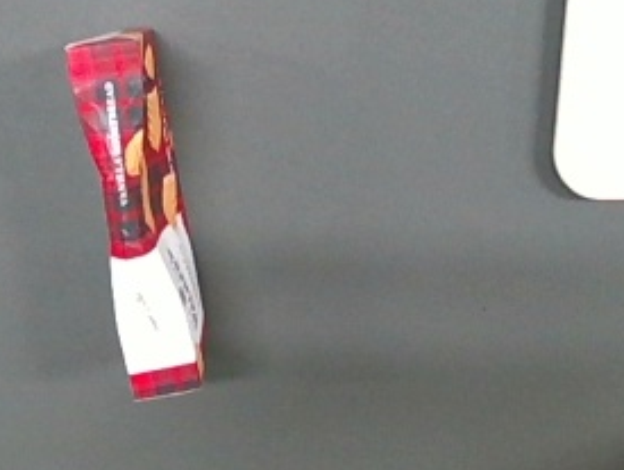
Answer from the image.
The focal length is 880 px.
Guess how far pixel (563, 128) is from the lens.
60.3 cm
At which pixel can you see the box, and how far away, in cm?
(141, 214), 48.3 cm
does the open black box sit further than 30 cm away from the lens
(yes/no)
I don't see the open black box anywhere in the frame.
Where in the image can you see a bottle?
This photo doesn't show any bottle.
